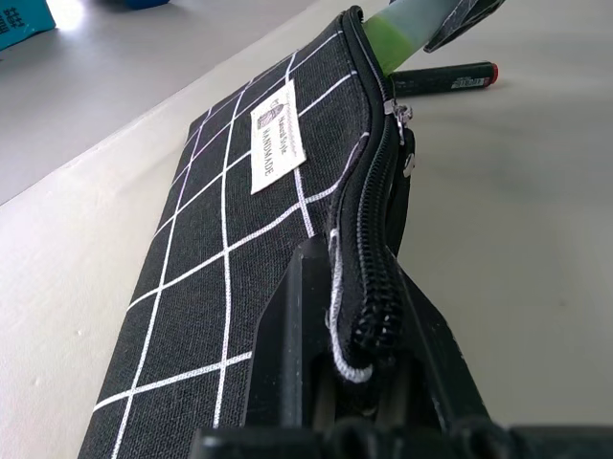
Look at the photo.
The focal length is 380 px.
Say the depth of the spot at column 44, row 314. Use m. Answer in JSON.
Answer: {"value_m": 0.163}
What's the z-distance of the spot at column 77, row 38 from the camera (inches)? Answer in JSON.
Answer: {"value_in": 16.0}
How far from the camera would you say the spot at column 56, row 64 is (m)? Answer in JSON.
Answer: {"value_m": 0.357}
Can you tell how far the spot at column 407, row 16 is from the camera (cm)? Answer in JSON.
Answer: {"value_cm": 16.8}
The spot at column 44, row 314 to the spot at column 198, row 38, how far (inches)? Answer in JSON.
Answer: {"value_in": 13.4}
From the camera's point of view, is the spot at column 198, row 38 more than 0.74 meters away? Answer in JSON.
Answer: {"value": false}
